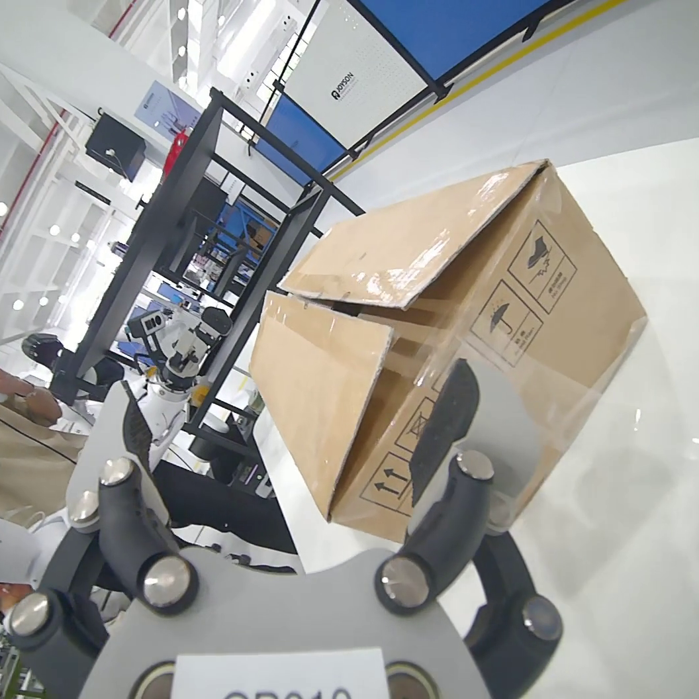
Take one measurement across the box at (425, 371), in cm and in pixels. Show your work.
Actual span ≈ 28.1 cm
Edge pixels: (285, 443), (620, 271)
Apparent span = √((620 - 285)² + (443 - 271)²) = 377 px
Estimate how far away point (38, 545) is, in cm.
49.6
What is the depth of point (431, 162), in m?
2.045
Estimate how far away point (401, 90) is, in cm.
257.4
